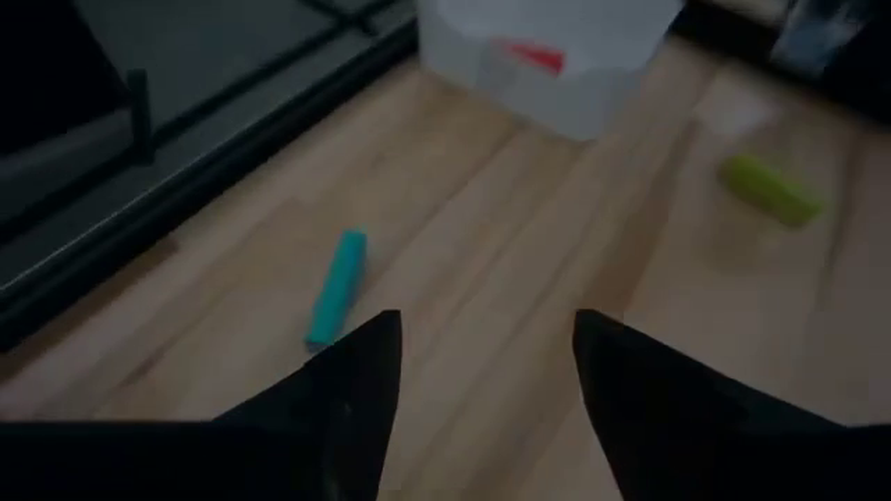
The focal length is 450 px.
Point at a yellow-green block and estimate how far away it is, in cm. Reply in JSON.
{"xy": [756, 183], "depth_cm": 36.2}
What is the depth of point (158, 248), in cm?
29.7
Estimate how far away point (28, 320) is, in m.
0.256
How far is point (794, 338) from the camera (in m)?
0.306
